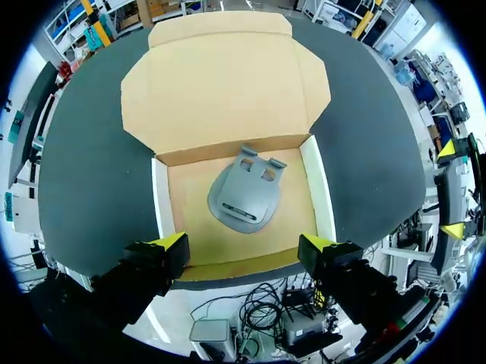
Tell me the distance between the stand at pixel column 244, row 199 and the box at pixel column 316, row 182. Use a full sentence.
Answer:
The distance from the stand to the box is 0.09m.
How much is the width of the stand? Use a full sentence.
Answer:
The width of the stand is 0.08m.
What's the range from the camera to the stand? Use a full sentence.
Answer:
Measured from the camera, the stand is 0.18m away.
